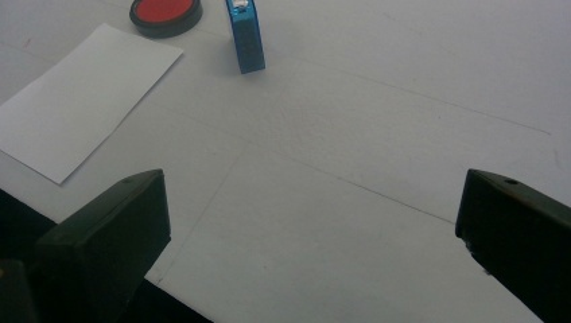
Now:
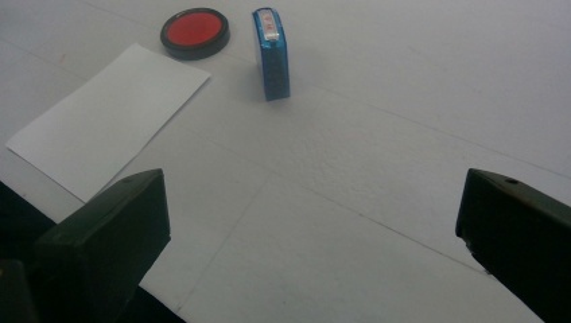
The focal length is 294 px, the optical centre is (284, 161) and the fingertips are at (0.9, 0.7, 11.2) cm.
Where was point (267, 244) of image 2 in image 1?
[246, 212]
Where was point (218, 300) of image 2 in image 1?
[199, 269]
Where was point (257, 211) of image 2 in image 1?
[235, 181]
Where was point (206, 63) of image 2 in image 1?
[179, 40]
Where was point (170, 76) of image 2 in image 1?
[141, 54]
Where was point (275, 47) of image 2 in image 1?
[247, 18]
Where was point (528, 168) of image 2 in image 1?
[501, 124]
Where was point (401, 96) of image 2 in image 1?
[377, 61]
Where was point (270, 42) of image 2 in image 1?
[238, 9]
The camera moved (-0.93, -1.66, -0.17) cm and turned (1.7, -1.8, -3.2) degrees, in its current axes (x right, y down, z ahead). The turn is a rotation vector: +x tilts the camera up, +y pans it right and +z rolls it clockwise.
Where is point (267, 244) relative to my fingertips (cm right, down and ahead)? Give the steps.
Match in image 1: (246, 212)
Lens distortion: small
Without the rotation = (246, 212) rotated by (-1.7, 1.8, 3.2) degrees = (252, 219)
Parallax in y = 219 − 244 = -25 px
Pixels from centre = 219 − 161 = 58 px
Depth = (focal length × move down − pixels from centre × move ahead) ÷ parallax = (294 × (-1.66) − 58 × (-0.17)) ÷ (-25) = (-488.04 − (-9.86)) ÷ (-25) = -478.18 ÷ (-25) = 19.1 cm
Right of the camera = (x − centre x) × depth ÷ focal length = (267 − 284) × 19.1 ÷ 294 = -1.1 cm
Down from the camera = (y − centre y) × depth ÷ focal length = (244 − 161) × 19.1 ÷ 294 = 5.4 cm
From the fingertips = (right, down, depth) − fingertips = (-1.1, 5.4, 19.1) − (0.9, 0.7, 11.2) = (-2.0, 4.7, 7.9) cm
Would the fingertips close on that exact spot? no
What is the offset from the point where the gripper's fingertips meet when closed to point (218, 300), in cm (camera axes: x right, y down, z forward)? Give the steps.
Match in image 1: (199, 269)
Lens distortion: small
Without the rotation = (199, 269) rotated by (-1.7, 1.8, 3.2) degrees = (202, 273)
Parallax in y = 273 − 300 = -27 px
Pixels from centre = 273 − 161 = 112 px
Depth = (focal length × move down − pixels from centre × move ahead) ÷ parallax = (294 × (-1.66) − 112 × (-0.17)) ÷ (-27) = (-488.04 − (-19.04)) ÷ (-27) = -469 ÷ (-27) = 17.4 cm
Right of the camera ≈ -3.9 cm
Down from the camera ≈ 8.4 cm
From the fingertips = (right, down, depth) − fingertips = (-3.9, 8.4, 17.4) − (0.9, 0.7, 11.2) = (-4.8, 7.7, 6.2) cm
Would the fingertips close on that exact spot? no
